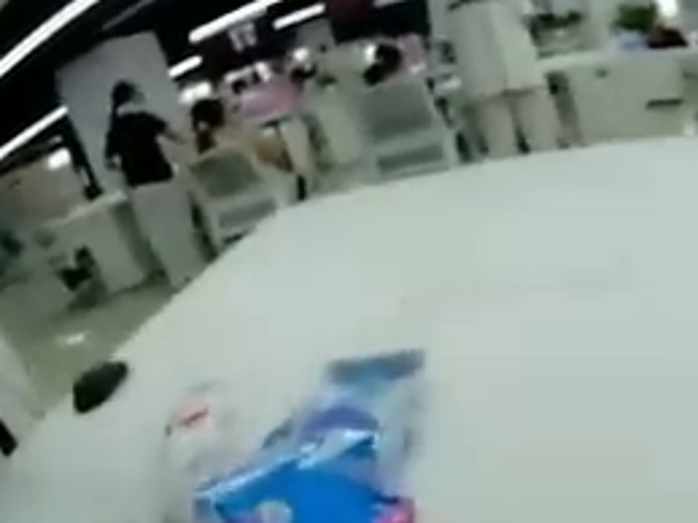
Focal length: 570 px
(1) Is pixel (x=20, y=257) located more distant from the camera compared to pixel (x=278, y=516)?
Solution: Yes.
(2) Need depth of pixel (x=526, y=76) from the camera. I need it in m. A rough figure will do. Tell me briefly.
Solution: Roughly 2.7 m from the viewpoint.
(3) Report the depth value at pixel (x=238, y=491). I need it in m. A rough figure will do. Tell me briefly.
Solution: 0.3 m, roughly.
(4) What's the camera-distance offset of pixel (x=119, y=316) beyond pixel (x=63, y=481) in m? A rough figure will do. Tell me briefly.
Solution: Just about 3.2 m.
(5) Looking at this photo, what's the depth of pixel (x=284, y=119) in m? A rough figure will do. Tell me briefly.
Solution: That's 3.9 m.
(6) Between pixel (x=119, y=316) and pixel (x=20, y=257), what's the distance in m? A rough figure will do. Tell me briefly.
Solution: approx 2.0 m
